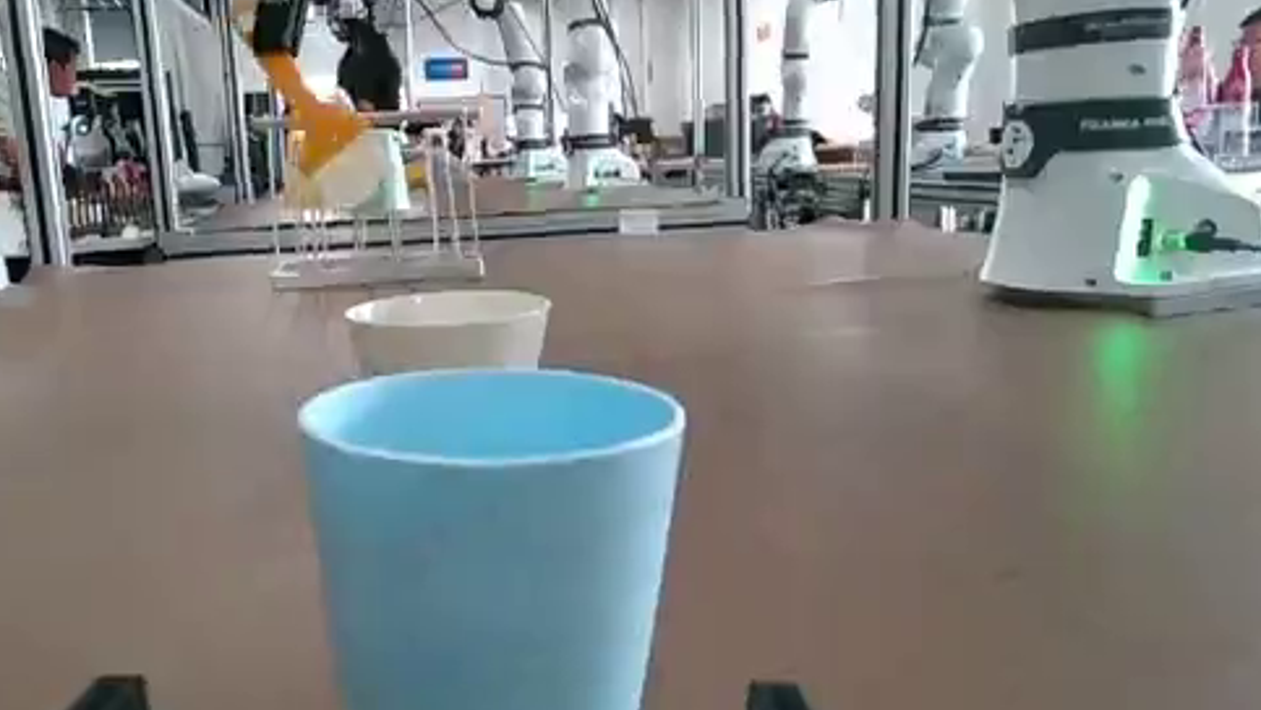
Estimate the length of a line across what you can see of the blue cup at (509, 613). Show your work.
Physical size ≈ 6.4 cm
Edge pixels: (327, 613), (653, 613)
Apparent size = 653 - 327 = 326 px
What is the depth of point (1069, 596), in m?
0.299
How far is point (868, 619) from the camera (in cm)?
29.2
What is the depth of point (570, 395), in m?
0.228
